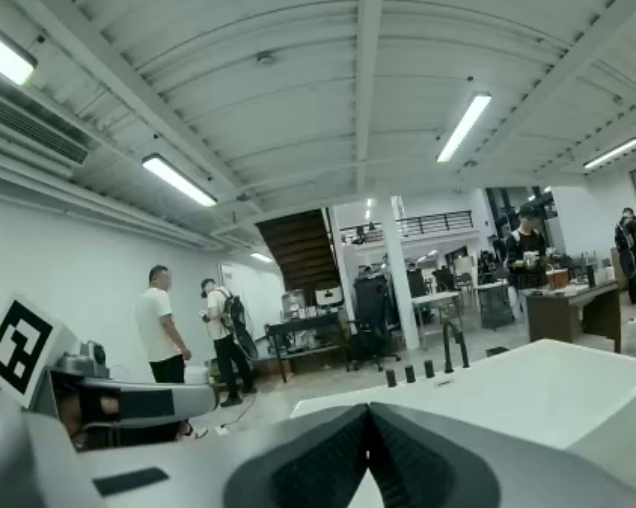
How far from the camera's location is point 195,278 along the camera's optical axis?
4.45 m

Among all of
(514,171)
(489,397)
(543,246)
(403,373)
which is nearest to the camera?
(489,397)

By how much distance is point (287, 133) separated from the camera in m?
2.58

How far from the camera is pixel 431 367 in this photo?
945 millimetres

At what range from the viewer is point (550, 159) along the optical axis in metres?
2.85

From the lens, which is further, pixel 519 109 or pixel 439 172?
pixel 439 172

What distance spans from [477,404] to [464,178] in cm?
430.6

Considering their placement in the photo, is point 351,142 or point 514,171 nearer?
point 351,142

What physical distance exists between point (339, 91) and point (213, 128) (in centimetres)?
131.3

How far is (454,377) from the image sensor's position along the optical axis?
86.7cm

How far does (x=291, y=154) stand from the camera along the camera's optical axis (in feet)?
9.79

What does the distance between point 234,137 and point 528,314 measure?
3.46m

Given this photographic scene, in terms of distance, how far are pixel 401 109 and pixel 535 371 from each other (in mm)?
2707

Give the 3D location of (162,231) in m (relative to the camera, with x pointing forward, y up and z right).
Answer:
(3.432, 0.415, -2.458)

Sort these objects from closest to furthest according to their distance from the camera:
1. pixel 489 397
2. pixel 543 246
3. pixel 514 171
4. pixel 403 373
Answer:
pixel 489 397
pixel 543 246
pixel 403 373
pixel 514 171

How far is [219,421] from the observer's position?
2.16 m

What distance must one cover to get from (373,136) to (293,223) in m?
2.47

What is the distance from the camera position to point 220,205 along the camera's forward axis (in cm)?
399.1

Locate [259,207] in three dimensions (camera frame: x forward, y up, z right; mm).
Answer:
(3998, 805, -999)

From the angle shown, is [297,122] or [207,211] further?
[207,211]

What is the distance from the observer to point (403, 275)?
3.53 meters

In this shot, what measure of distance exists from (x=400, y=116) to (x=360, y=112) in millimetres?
620

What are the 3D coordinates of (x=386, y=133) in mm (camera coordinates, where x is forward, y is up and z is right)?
(2701, 1557, 801)
